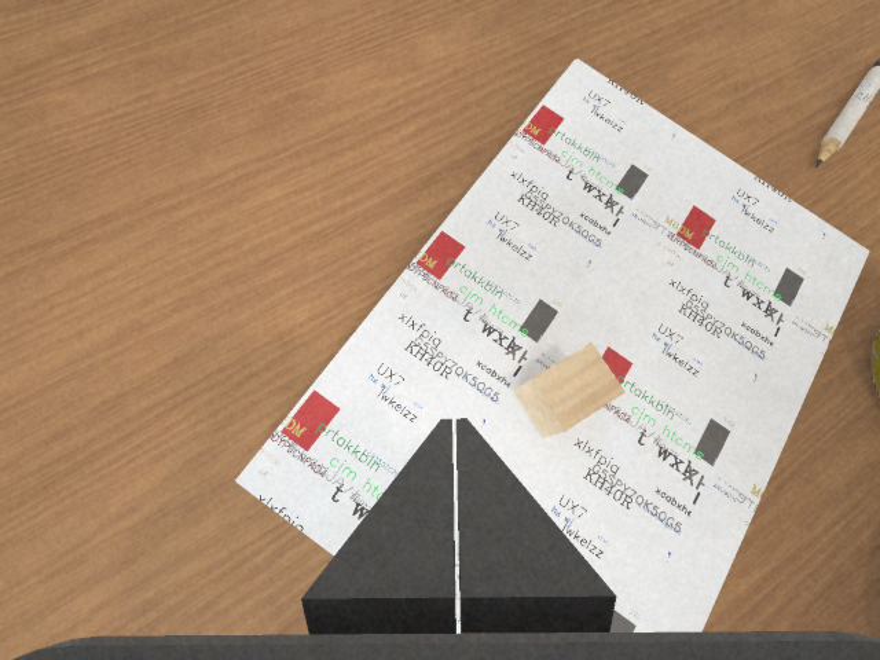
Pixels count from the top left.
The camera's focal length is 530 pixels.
<question>Which side of the fingers is the block on, and how far over?
a. left by 41 millimetres
b. right by 41 millimetres</question>
<answer>b. right by 41 millimetres</answer>
<question>What's the planar correction from the current tool axis to the pen?
a. left by 222 millimetres / down by 44 millimetres
b. right by 222 millimetres / down by 44 millimetres
c. left by 222 millimetres / up by 44 millimetres
d. right by 222 millimetres / up by 44 millimetres</question>
<answer>d. right by 222 millimetres / up by 44 millimetres</answer>
<question>Give the depth of the block relative to the camera.
a. 185 millimetres
b. 457 millimetres
c. 291 millimetres
d. 118 millimetres</question>
<answer>a. 185 millimetres</answer>
<question>gripper to the book: go left or go right?
a. right
b. left</question>
<answer>a. right</answer>
<question>Is point [307, 169] left or right of the gripper, and by how much?
a. left by 68 millimetres
b. right by 68 millimetres</question>
<answer>a. left by 68 millimetres</answer>
<question>I want to know the distance between the gripper fingertips and point [198, 545].
a. 139 millimetres
b. 93 millimetres</question>
<answer>a. 139 millimetres</answer>
